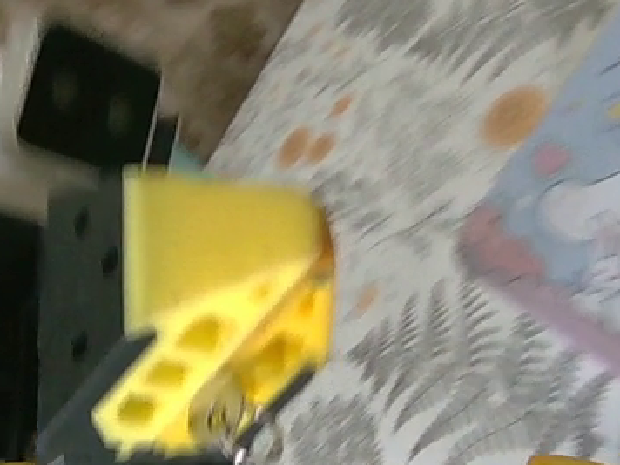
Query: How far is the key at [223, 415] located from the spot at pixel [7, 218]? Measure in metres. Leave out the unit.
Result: 0.075
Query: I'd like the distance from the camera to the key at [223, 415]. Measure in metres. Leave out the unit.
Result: 0.146
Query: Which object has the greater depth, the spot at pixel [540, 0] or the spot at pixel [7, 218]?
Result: spot at pixel [540, 0]
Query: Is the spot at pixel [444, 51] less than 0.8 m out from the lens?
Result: Yes
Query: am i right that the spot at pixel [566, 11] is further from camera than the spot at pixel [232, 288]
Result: Yes
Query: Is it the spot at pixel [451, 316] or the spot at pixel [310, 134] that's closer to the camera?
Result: spot at pixel [451, 316]
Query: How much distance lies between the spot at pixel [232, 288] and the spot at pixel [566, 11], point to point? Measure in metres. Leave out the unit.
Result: 0.341
